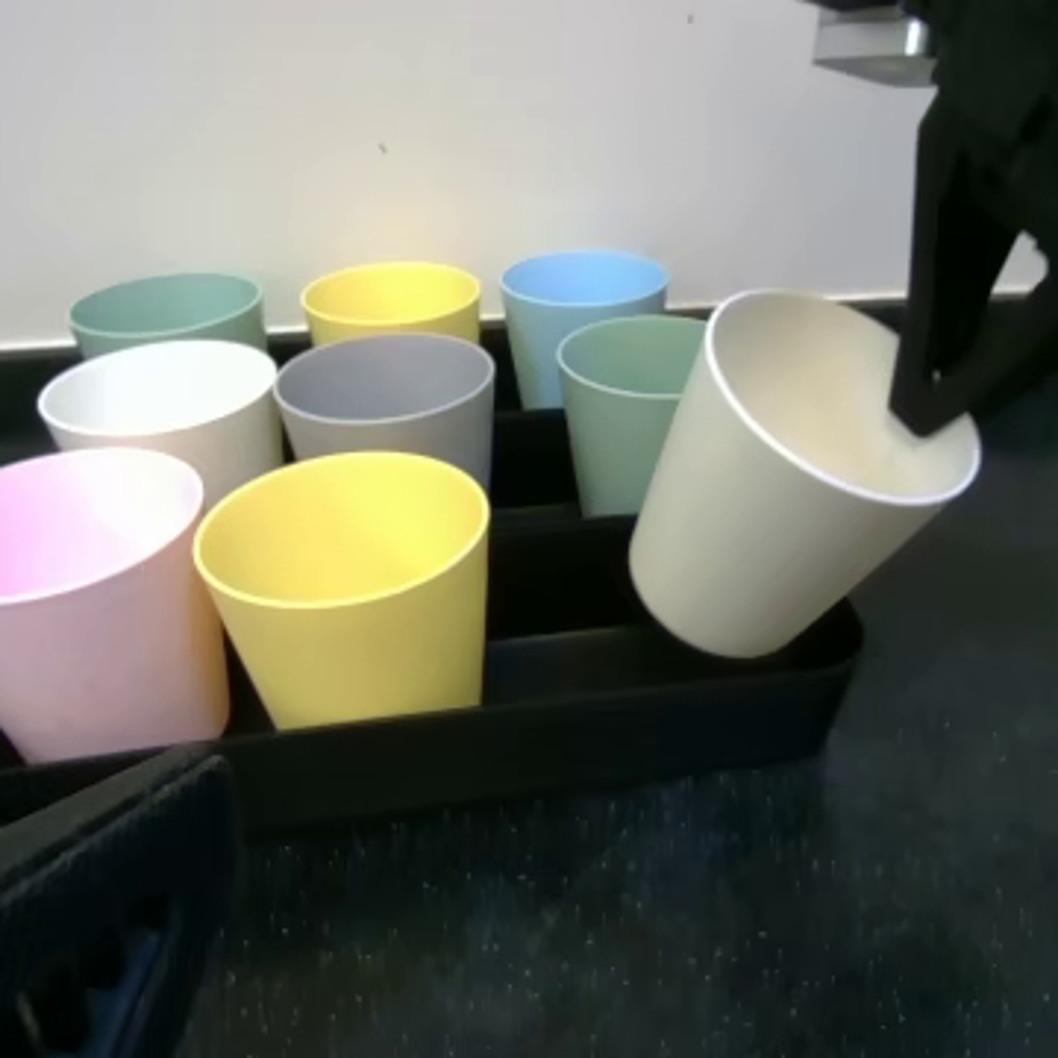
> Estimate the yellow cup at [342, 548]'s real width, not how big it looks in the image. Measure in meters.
0.068 m.
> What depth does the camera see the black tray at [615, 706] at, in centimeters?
26.9 cm.
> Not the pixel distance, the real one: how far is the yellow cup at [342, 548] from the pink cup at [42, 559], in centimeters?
8.4 cm.
